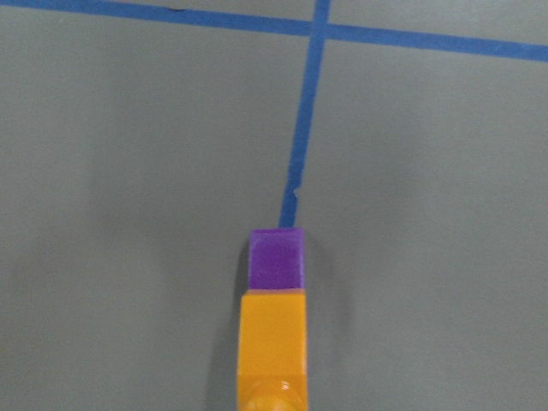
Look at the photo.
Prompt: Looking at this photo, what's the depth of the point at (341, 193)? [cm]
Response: 26.1 cm

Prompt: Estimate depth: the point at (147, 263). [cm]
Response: 27.1 cm

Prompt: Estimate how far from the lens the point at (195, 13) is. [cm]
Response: 27.1 cm

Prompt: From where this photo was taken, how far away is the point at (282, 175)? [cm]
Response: 26.5 cm

